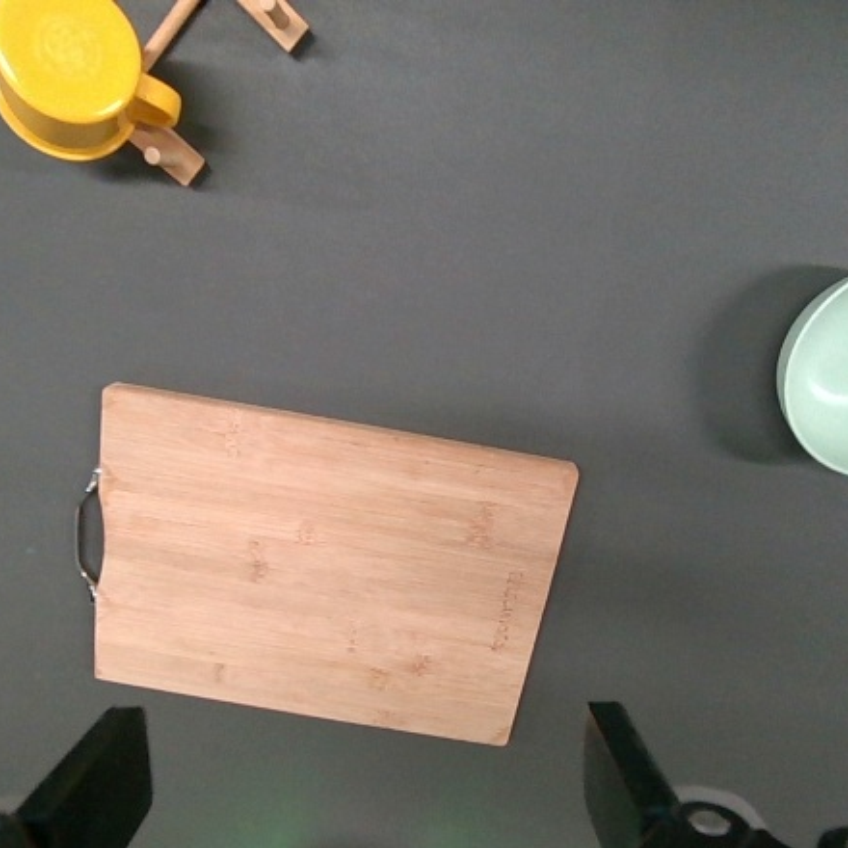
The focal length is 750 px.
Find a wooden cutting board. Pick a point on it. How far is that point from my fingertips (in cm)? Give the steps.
Where the fingertips would meet: pixel (369, 752), depth ~ 16.4 cm
Wooden cutting board: pixel (315, 567), depth ~ 54.8 cm
Forward = object depth - fingertip depth = 54.8 - 16.4 = 38.4 cm
Right of the fingertips ~ -6.4 cm
Down from the fingertips ~ 0.9 cm
Straight-line distance = sqrt(forward**2 + right**2 + down**2) = sqrt(38.4**2 + (-6.4)**2 + 0.9**2) = 38.9 cm
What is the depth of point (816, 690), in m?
0.585
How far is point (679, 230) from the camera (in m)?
0.478
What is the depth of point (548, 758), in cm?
61.1
